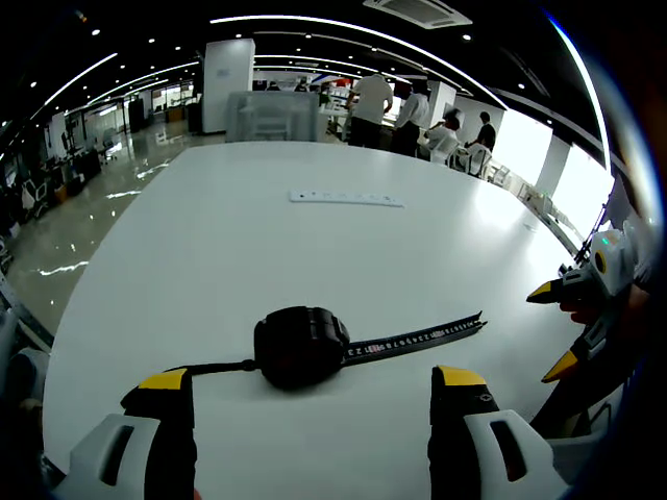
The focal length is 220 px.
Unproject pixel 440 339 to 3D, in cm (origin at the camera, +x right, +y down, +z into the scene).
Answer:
(15.7, 10.1, 25.6)

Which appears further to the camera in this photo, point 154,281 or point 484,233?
point 484,233

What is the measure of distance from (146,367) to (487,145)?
4.21m

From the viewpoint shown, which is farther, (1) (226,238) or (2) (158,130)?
(2) (158,130)

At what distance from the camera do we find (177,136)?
3484 mm

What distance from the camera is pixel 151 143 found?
320.3 centimetres

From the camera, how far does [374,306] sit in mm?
289

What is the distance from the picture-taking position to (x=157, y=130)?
3.66m

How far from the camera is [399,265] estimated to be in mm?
354

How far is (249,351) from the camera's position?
0.741ft

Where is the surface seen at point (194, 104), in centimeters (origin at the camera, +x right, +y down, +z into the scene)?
(-308.3, -381.0, 359.4)

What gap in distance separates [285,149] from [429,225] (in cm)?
58.7

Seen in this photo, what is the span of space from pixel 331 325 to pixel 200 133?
5658mm

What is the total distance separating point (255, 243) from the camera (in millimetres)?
353

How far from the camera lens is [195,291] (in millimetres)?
271

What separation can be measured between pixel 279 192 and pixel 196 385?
0.42 meters

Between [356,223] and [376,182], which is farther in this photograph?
[376,182]
